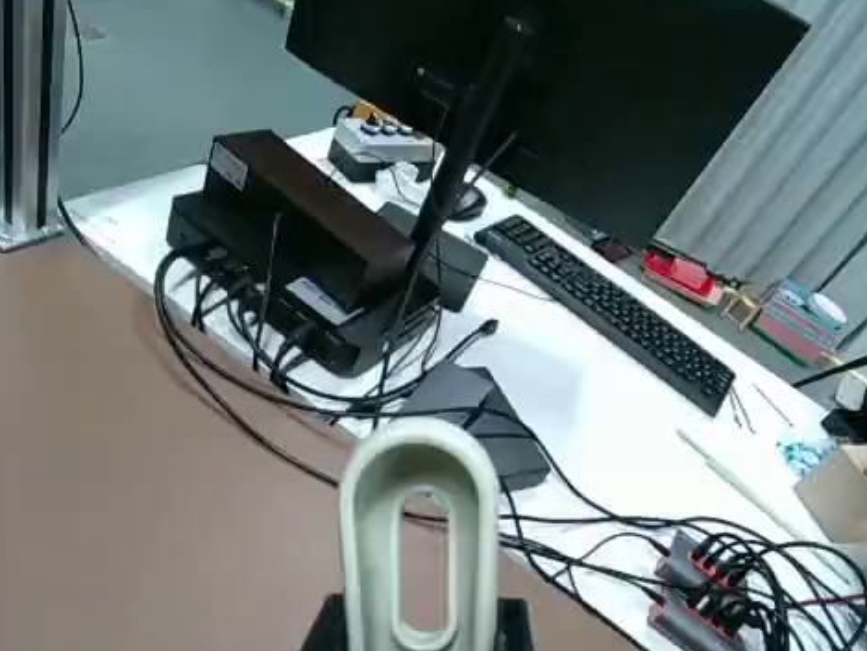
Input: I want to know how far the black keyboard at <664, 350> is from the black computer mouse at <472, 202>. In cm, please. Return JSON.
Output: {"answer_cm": 38.6}
